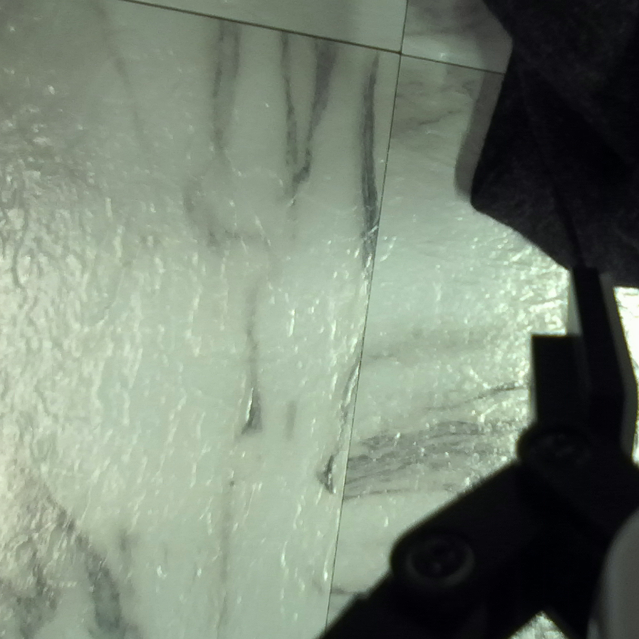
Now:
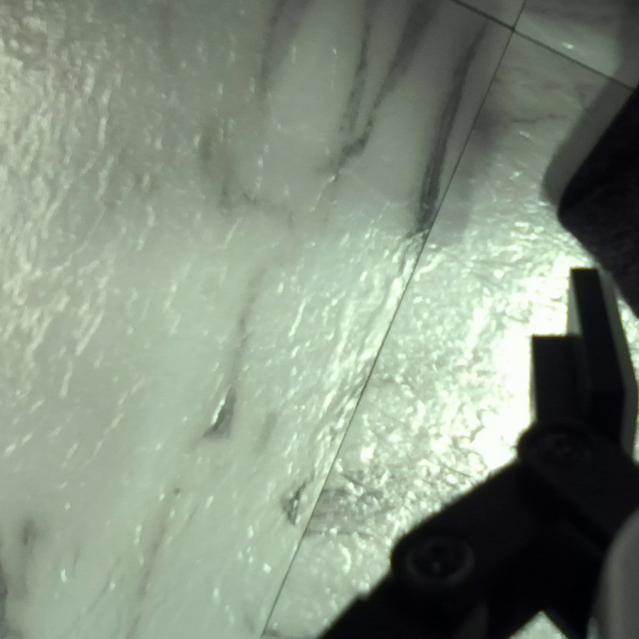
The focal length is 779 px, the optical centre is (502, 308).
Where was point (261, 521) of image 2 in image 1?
[305, 496]
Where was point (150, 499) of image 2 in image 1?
[213, 494]
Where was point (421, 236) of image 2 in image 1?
[372, 233]
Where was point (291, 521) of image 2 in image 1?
[329, 490]
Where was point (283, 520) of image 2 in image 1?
[323, 491]
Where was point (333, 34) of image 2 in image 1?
[262, 93]
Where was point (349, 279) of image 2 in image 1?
[324, 280]
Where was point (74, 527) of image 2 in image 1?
[159, 529]
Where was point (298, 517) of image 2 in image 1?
[334, 486]
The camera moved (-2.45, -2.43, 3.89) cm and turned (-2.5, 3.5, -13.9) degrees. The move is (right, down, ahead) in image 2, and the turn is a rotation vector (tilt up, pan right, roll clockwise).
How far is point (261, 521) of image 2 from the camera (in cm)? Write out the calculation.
In image 1: (305, 496)
Lens distortion: small
With the camera's turn undone = (305, 496) rotated by (2.5, -3.5, 13.9) degrees = (220, 405)
Parallax in y = 405 - 521 = -116 px
Pixels from centre = 405 - 308 = 97 px
Depth = (focal length · move down - pixels from centre · move ahead) / parallax = (779 · (-2.43) - 97 · 3.89) / (-116) = (-1892.97 - 377.33) / (-116) = -2270.3 / (-116) = 19.6 cm
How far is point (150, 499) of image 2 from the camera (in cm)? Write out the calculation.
In image 1: (213, 494)
Lens distortion: small
With the camera's turn undone = (213, 494) rotated by (2.5, -3.5, 13.9) degrees = (127, 381)
Parallax in y = 381 - 499 = -118 px
Pixels from centre = 381 - 308 = 73 px
Depth = (focal length · move down - pixels from centre · move ahead) / parallax = (779 · (-2.43) - 73 · 3.89) / (-118) = (-1892.97 - 283.97) / (-118) = -2176.94 / (-118) = 18.4 cm
